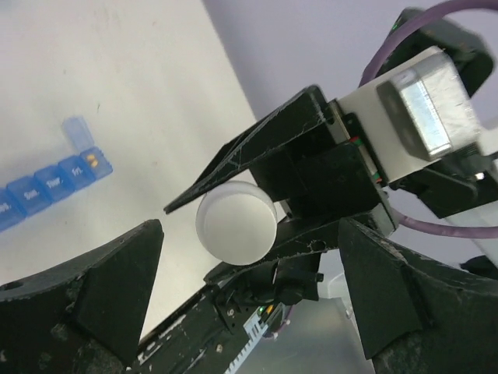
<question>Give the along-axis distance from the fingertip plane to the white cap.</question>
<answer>About 11 mm.</answer>
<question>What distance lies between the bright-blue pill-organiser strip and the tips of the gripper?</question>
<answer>About 290 mm.</answer>
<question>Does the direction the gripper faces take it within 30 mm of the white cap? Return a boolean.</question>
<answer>True</answer>
